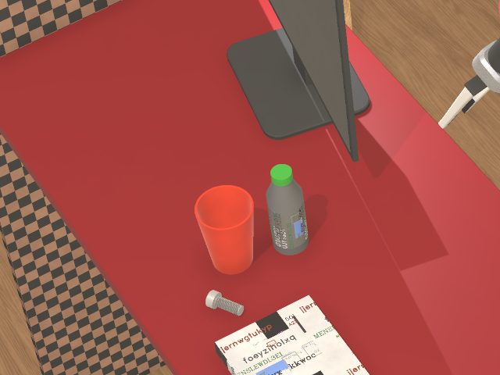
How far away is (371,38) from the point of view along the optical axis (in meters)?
4.703

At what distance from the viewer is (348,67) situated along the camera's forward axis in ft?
9.710

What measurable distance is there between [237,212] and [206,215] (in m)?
0.045

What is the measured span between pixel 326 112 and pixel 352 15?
1.511 metres

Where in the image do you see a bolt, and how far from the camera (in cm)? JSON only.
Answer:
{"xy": [223, 303], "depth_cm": 303.9}

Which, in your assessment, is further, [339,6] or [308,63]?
[308,63]

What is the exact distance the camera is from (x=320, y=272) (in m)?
3.081

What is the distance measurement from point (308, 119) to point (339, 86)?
24.9cm

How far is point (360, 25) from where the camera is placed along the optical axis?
15.530 ft

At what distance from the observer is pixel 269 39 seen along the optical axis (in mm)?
3389

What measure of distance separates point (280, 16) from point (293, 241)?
38.7 centimetres

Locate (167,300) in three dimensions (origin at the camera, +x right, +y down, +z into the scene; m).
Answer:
(-0.117, 0.160, 3.076)

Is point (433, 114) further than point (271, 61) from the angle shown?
Yes

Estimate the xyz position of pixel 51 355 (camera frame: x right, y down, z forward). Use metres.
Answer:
(-0.362, 0.306, 3.977)

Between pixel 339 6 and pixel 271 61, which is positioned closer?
pixel 339 6

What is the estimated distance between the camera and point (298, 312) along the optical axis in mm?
3009

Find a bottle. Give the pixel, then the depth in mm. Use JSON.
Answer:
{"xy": [287, 212], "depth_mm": 3037}

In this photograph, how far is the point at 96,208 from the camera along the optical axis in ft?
10.515

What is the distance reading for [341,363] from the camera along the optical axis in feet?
9.657
